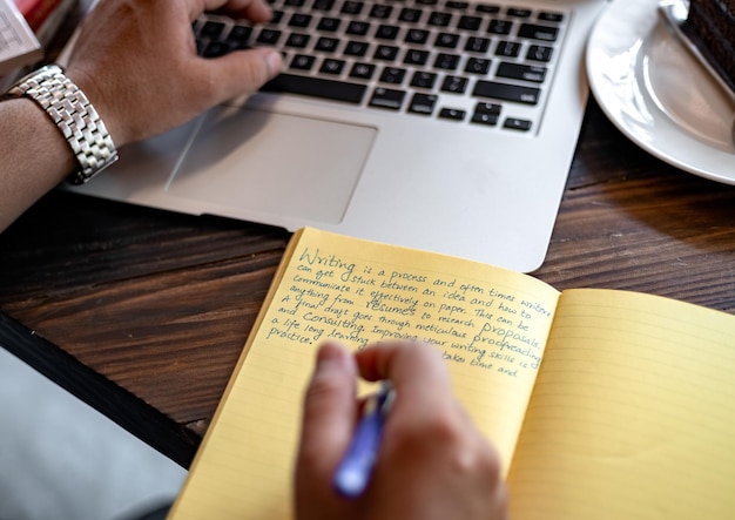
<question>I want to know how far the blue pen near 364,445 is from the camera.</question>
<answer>About 463 mm.</answer>
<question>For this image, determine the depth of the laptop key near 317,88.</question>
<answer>About 734 mm.</answer>
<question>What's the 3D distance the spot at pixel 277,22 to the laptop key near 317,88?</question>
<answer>About 70 mm.</answer>
